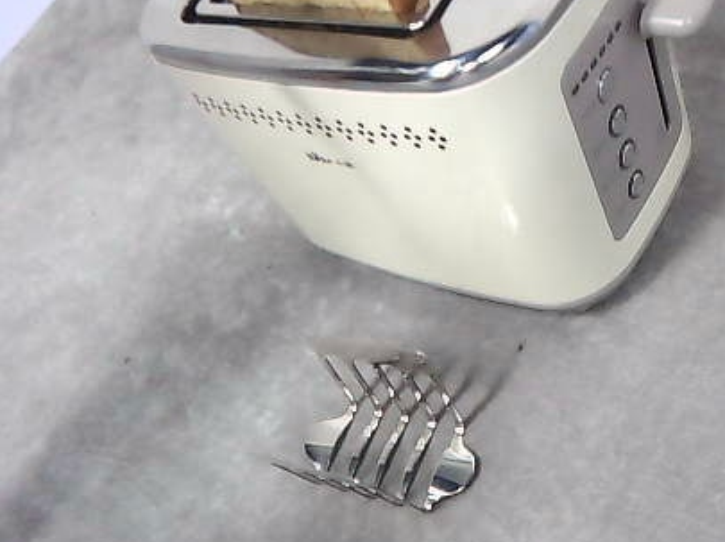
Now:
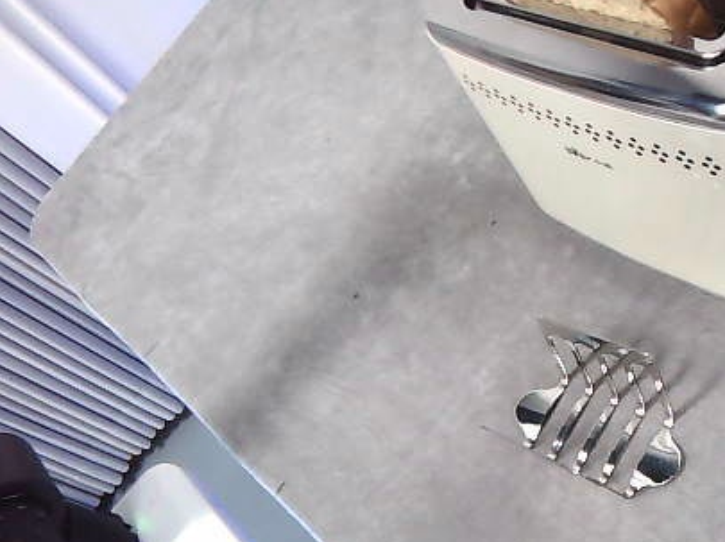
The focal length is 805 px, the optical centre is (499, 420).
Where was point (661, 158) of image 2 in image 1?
[391, 141]
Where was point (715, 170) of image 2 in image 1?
[442, 143]
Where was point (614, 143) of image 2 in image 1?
[346, 135]
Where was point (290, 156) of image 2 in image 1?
[53, 234]
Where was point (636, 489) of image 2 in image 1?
[434, 501]
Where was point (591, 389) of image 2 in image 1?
[380, 411]
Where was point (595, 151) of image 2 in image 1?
[332, 149]
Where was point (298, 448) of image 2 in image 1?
[66, 529]
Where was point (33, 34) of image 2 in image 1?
out of view
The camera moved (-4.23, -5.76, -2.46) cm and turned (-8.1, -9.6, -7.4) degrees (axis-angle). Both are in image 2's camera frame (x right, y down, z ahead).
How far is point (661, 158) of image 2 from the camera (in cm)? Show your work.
Match in image 1: (391, 141)
Lens distortion: small
Corrected for the turn = (391, 141) rotated by (8.1, 9.6, 7.4) degrees = (570, 4)
Parallax in y = 4 − 158 = -154 px
Pixels from centre = 4 − 420 = -416 px
Depth = (focal length × move down − pixels from centre × move ahead) ÷ parallax = (805 × (-5.76) − (-416) × (-2.46)) ÷ (-154) = (-4636.8 − 1023.36) ÷ (-154) = -5660.16 ÷ (-154) = 36.8 cm
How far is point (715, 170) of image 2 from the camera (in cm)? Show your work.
Match in image 1: (442, 143)
Lens distortion: small
Corrected for the turn = (442, 143) rotated by (8.1, 9.6, 7.4) degrees = (624, 10)
Parallax in y = 10 − 170 = -160 px
Pixels from centre = 10 − 420 = -410 px
Depth = (focal length × move down − pixels from centre × move ahead) ÷ parallax = (805 × (-5.76) − (-410) × (-2.46)) ÷ (-160) = (-4636.8 − 1008.6) ÷ (-160) = -5645.4 ÷ (-160) = 35.3 cm
